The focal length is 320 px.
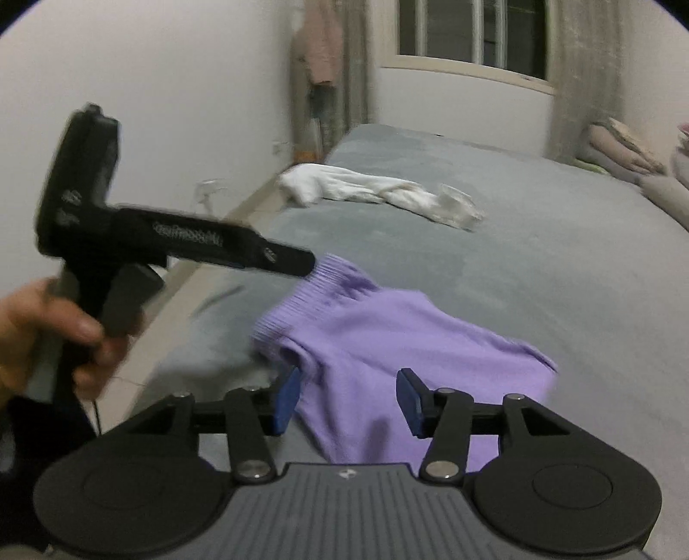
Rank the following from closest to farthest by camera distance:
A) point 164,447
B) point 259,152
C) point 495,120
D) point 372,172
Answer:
point 164,447 → point 372,172 → point 259,152 → point 495,120

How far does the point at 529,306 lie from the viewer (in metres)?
0.31

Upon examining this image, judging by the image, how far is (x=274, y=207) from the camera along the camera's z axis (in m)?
1.78

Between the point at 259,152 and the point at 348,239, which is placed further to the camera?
the point at 259,152

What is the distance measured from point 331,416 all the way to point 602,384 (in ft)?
0.80

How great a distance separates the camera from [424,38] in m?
1.87

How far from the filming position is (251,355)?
0.23 m

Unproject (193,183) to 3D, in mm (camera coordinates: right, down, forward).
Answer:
(-645, -485, 1185)

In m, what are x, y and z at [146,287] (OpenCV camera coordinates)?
(-0.128, -0.007, 0.177)

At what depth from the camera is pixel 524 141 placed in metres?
2.09

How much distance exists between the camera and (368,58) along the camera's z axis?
6.069 feet

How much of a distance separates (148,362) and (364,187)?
83.6 cm

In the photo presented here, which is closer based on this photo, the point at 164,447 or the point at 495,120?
the point at 164,447

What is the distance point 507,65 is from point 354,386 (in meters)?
2.92

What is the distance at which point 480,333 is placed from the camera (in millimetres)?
237

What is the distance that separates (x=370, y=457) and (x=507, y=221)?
47.8 centimetres

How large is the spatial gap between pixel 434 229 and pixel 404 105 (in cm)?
219.5

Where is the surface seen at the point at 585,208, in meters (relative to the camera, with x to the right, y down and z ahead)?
(0.607, -0.228, 0.624)

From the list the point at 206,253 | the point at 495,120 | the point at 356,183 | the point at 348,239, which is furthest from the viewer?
the point at 495,120

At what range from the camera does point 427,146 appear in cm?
104.4

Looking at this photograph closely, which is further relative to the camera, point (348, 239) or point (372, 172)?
point (372, 172)

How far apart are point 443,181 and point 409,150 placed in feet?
1.13

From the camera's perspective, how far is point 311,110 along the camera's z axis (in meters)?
2.05
